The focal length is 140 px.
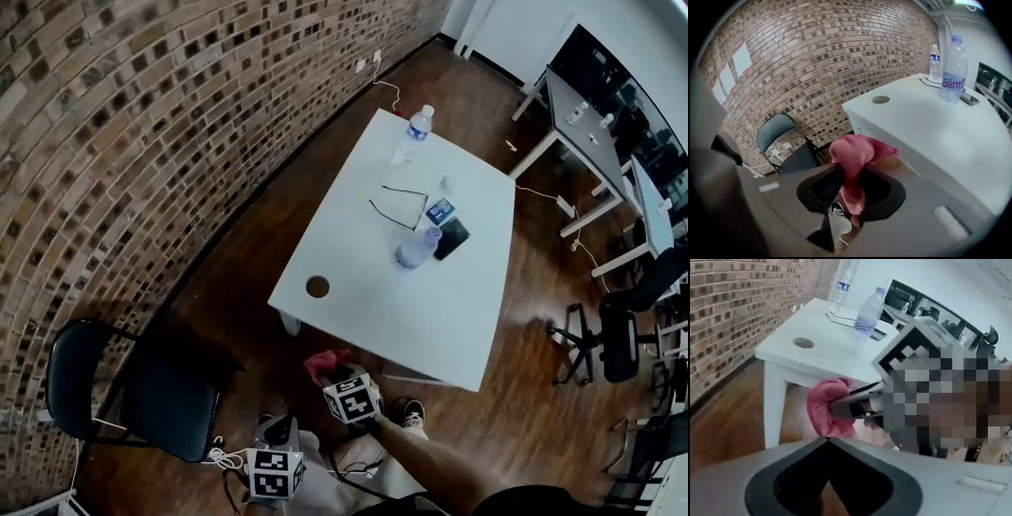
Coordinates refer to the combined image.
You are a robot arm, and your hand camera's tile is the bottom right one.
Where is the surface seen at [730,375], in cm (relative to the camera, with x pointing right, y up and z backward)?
(-97.3, 7.8, -93.0)

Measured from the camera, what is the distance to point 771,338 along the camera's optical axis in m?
0.32

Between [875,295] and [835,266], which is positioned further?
[835,266]

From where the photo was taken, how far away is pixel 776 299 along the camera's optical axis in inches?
45.13

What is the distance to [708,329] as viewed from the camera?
554 millimetres

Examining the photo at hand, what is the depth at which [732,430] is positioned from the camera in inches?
29.50

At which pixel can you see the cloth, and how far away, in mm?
(829, 407), 244 mm

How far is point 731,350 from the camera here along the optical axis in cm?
84.6

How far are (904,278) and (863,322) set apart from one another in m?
3.73

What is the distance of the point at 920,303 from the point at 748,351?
4063mm

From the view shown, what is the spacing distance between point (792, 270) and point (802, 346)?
57.07 inches

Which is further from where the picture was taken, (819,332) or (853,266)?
(853,266)

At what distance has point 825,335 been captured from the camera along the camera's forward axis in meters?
0.45

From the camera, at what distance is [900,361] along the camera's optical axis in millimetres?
143

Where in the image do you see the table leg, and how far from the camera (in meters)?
(775,407), 0.411 meters

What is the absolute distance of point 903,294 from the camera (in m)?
3.21

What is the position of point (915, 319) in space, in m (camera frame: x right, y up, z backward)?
(0.064, 0.062, -0.127)

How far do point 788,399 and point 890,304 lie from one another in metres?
3.53

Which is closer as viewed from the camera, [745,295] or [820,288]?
[745,295]
